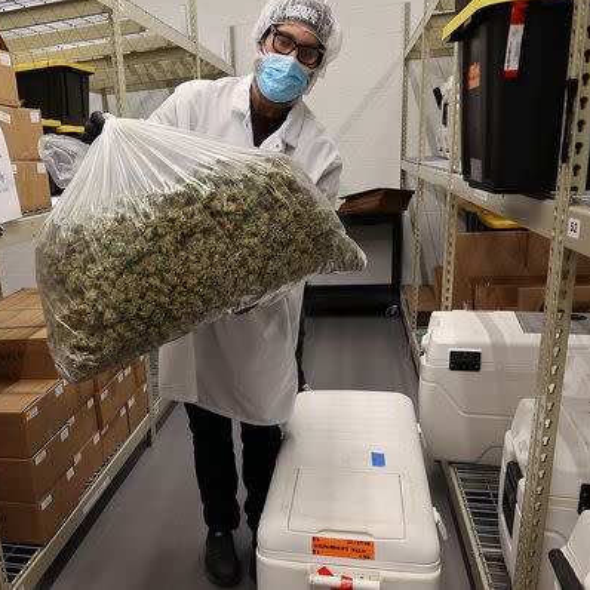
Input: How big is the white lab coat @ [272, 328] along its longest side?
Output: 0.9 m
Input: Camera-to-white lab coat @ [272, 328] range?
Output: 1.5 m
